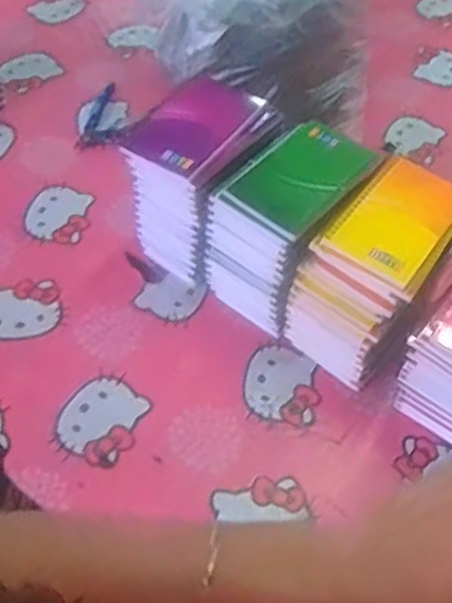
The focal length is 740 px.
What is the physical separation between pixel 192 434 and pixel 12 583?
303 mm

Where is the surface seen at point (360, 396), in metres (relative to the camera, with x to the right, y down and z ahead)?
(0.127, 0.089, 0.693)

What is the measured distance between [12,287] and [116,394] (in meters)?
0.169

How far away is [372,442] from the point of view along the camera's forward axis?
663 mm

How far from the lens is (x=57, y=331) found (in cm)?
73.5

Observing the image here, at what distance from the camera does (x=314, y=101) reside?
0.871 meters

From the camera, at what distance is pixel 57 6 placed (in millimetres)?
1064

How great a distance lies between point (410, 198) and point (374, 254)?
0.075m

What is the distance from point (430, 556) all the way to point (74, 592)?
0.179m

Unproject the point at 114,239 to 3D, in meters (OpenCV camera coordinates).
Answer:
(-0.121, -0.068, 0.802)

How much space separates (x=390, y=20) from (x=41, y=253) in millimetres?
616

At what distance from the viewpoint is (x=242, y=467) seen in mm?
651

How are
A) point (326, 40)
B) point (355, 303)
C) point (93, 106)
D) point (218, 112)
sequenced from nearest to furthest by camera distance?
point (355, 303), point (218, 112), point (326, 40), point (93, 106)

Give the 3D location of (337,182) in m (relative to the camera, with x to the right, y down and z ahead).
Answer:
(0.100, -0.106, 0.645)

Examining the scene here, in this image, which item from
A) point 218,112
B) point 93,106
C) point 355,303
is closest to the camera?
point 355,303

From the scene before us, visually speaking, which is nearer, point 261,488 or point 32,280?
point 261,488

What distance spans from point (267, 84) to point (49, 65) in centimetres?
31.9

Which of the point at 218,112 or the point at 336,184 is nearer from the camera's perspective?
the point at 336,184

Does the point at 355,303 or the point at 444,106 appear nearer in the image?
the point at 355,303

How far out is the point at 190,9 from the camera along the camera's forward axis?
82.1 cm

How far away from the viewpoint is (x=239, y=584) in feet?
1.263

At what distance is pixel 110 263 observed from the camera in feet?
2.569

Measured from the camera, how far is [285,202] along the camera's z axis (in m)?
0.623
